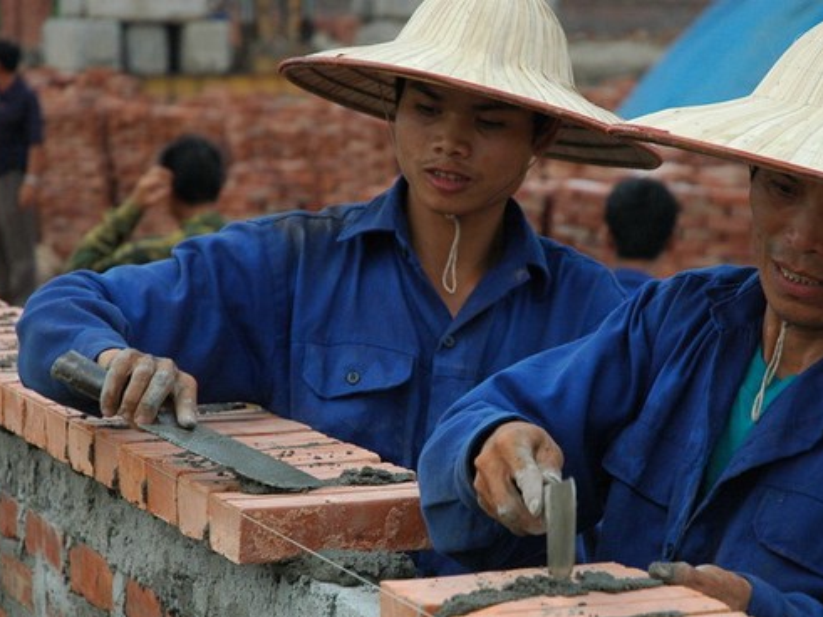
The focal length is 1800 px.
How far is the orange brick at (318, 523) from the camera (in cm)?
299.2
